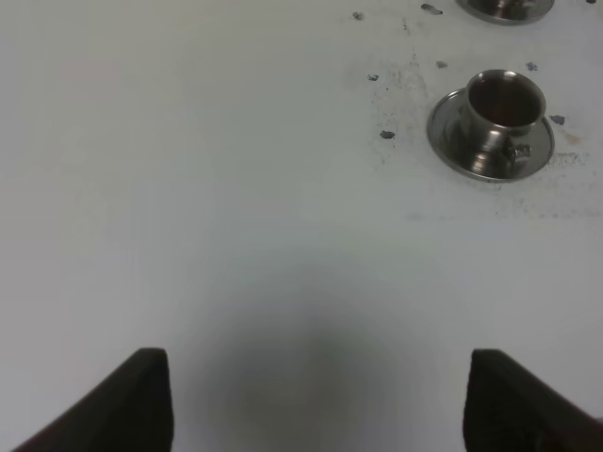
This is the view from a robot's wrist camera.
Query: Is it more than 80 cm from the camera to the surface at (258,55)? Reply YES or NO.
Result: NO.
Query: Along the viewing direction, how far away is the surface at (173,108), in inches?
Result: Approximately 17.3 in.
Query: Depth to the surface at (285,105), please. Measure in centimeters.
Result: 44.8 cm or so.
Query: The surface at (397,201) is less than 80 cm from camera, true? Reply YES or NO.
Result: YES.
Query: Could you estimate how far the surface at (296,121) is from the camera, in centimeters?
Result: Somewhere near 44.0 cm.
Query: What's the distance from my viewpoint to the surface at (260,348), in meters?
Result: That's 0.348 m.
